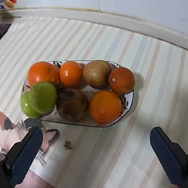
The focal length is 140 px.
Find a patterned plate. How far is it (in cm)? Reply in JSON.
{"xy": [129, 103], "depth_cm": 28.3}
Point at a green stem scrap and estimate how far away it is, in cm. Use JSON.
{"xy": [68, 145], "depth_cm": 28.7}
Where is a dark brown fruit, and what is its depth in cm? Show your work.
Location: (72, 104)
Edges: (56, 102), (88, 106)
Span in the image = sqrt((88 - 56)**2 + (106 - 102)**2) = 32 px
True span ~ 6.2 cm
Distance from the camera = focal length * true span / span in the image = 140 * 6.2 / 32 = 27.1 cm
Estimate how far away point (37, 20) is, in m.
0.511
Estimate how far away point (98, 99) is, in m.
0.261
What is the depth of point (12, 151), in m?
0.075
